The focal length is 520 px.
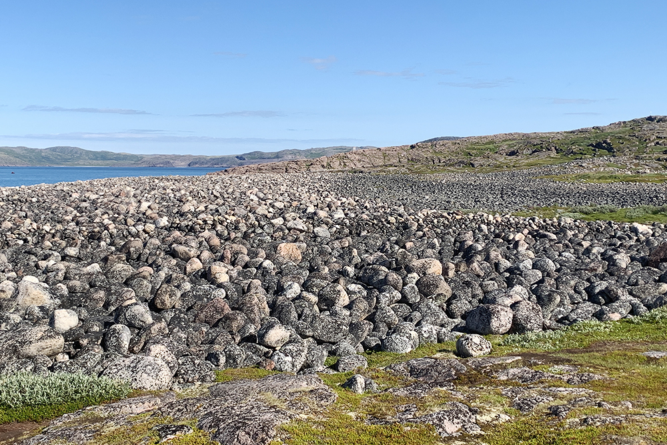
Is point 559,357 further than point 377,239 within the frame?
No

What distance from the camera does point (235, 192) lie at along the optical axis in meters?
38.9

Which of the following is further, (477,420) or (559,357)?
(559,357)

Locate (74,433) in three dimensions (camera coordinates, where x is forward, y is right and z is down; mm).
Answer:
(6945, -3457, 2812)

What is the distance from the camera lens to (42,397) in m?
8.14

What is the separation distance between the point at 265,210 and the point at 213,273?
38.1 feet

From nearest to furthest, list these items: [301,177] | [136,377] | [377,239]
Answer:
[136,377] → [377,239] → [301,177]

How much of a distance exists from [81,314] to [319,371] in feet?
21.1

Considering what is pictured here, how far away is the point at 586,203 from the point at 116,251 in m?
35.3

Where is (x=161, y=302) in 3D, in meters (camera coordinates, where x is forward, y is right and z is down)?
(13.79, -4.57, 2.12)

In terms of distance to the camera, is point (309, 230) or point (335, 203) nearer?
point (309, 230)

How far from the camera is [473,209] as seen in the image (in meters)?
36.8

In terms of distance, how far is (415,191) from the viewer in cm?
5531

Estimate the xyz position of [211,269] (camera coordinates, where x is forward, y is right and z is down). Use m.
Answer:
(16.25, -3.80, 1.46)

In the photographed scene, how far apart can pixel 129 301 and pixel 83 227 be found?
10888 mm

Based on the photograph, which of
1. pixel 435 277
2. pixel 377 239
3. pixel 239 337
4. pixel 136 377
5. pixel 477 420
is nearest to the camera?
pixel 477 420

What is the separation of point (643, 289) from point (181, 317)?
1333cm

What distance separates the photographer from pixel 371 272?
17.0 metres

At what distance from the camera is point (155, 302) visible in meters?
13.8

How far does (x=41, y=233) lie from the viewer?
22641 millimetres

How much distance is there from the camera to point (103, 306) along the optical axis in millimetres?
14133

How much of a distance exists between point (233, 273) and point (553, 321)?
9.48 m

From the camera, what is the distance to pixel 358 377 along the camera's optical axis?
8.78 meters
